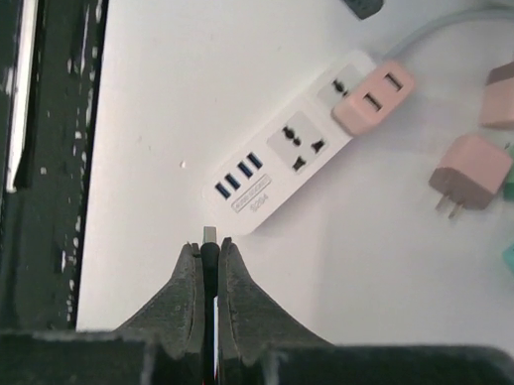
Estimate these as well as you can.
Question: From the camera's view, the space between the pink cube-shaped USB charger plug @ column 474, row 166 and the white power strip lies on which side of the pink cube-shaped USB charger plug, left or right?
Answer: left

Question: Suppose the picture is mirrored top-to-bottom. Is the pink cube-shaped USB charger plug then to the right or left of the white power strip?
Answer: right

